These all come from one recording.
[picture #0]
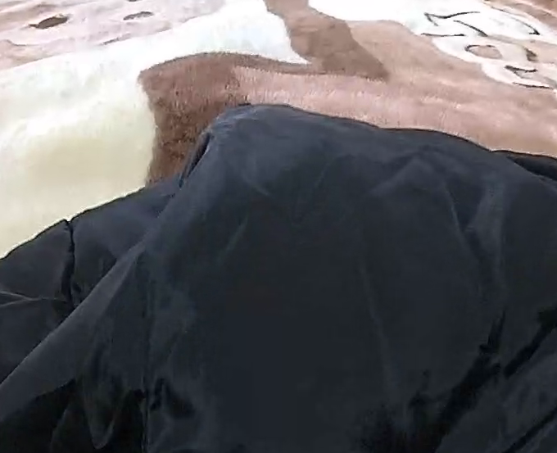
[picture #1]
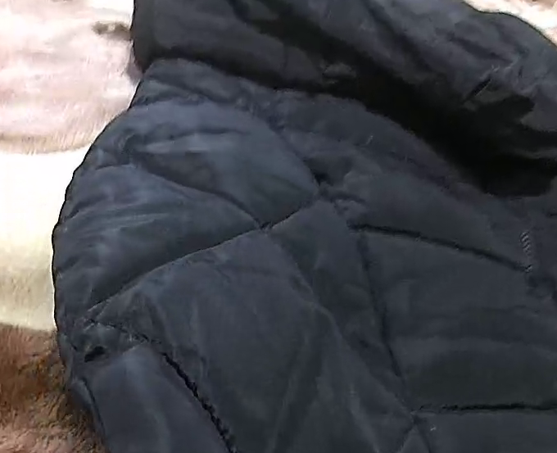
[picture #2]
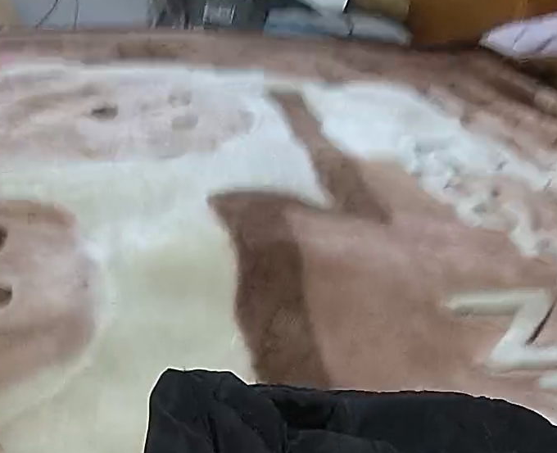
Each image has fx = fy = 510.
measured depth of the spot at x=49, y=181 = 47.5 centimeters.
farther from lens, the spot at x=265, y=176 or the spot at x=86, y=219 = The spot at x=265, y=176.
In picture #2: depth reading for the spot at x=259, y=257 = 41.6 centimeters.
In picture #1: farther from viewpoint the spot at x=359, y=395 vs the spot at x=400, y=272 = The spot at x=400, y=272.
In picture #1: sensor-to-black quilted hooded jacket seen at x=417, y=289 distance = 22.3 centimeters.
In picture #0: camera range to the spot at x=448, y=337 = 11.2 centimeters.
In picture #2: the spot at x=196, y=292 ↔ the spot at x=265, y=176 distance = 20.2 centimeters.
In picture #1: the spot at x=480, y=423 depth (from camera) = 18.4 centimeters.
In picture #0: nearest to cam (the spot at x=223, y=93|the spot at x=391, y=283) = The spot at x=391, y=283.
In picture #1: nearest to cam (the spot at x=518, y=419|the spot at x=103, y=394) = The spot at x=103, y=394.
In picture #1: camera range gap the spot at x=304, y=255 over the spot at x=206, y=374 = 7.3 centimeters.
